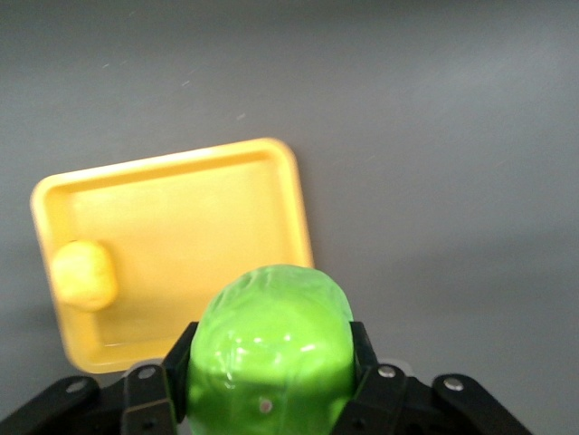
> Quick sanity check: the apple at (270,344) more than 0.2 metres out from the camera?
no
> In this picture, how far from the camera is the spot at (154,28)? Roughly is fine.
The camera is separated from the spot at (154,28) by 44 centimetres.
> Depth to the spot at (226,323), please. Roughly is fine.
The camera is separated from the spot at (226,323) by 13 centimetres.
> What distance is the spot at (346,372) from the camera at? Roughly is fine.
In camera coordinates, the spot at (346,372) has a depth of 13 centimetres.
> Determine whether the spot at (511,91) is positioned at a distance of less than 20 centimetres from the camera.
no
